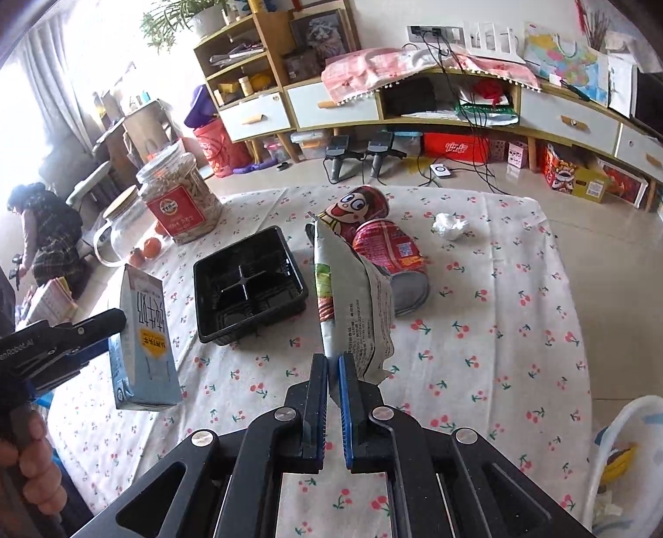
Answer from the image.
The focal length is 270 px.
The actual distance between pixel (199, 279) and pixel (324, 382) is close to 9in.
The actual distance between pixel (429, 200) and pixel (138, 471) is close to 18in.
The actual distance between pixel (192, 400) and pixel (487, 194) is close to 16in.
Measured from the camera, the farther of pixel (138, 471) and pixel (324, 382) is pixel (138, 471).
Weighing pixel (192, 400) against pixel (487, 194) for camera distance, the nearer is pixel (192, 400).
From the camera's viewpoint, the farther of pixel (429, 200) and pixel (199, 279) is pixel (429, 200).
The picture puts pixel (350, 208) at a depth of 10in.
